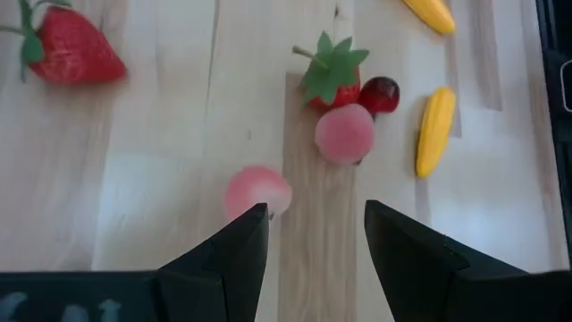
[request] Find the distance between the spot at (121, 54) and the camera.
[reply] 144 millimeters
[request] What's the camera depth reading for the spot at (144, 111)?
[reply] 144 millimeters
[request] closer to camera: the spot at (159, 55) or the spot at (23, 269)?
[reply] the spot at (23, 269)
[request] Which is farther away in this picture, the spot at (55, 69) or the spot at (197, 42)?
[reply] the spot at (197, 42)
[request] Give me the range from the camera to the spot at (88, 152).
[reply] 133 millimeters
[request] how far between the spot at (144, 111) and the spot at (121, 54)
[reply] 32 millimeters
